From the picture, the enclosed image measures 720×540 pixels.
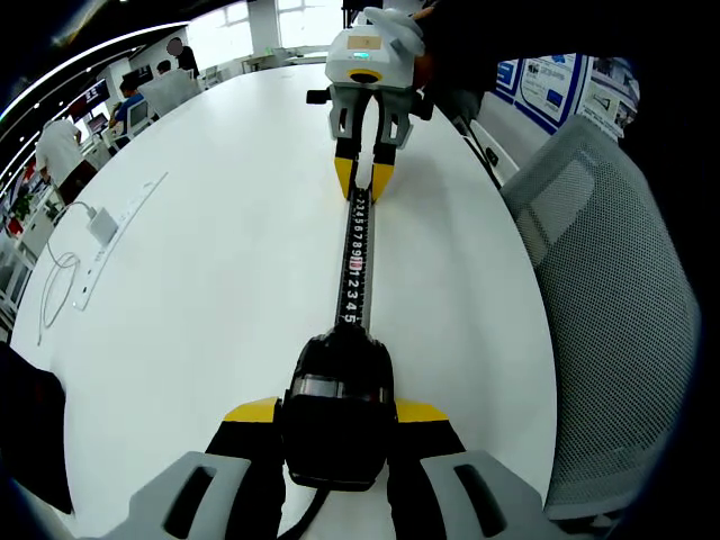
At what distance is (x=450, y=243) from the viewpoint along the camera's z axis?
0.748 feet

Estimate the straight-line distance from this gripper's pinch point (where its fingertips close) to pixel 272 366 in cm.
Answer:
7.8

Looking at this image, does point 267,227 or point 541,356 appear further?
point 267,227

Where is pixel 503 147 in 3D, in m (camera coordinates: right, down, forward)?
(0.400, -0.351, 0.433)

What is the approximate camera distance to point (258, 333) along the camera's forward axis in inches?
7.08

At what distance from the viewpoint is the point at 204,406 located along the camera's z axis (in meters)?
0.147

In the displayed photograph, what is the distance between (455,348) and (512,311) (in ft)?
0.258

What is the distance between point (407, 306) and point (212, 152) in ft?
1.414

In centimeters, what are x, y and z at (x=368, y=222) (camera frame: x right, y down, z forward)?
(2.3, -6.4, 23.2)

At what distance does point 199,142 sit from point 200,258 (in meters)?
0.375

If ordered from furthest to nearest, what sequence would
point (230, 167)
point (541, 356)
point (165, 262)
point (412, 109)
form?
point (230, 167) → point (165, 262) → point (412, 109) → point (541, 356)

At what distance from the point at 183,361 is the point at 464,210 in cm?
33.5

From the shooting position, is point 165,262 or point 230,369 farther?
point 165,262

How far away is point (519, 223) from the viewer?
0.276 meters

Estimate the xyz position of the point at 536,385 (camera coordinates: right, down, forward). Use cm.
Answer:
(17.2, 9.0, 15.1)

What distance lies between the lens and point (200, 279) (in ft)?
0.673

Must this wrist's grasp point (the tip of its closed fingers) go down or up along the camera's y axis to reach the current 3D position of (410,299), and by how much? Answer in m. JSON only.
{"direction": "up", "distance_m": 0.047}

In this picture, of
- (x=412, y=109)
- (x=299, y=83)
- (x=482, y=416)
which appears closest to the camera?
(x=482, y=416)

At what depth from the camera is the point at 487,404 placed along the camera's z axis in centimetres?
14.8

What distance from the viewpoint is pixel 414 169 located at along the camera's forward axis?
0.297 meters

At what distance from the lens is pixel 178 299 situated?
0.635 ft

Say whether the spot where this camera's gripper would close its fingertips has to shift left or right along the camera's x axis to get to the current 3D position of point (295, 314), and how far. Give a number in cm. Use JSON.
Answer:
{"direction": "left", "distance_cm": 4.4}

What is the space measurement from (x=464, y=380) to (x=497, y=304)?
83 millimetres

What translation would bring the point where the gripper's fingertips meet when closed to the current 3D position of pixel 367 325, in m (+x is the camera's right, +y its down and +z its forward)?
(0.013, -0.028, 0.066)

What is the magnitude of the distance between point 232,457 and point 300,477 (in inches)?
1.50

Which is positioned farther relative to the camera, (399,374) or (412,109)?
(412,109)

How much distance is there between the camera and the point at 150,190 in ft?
0.991
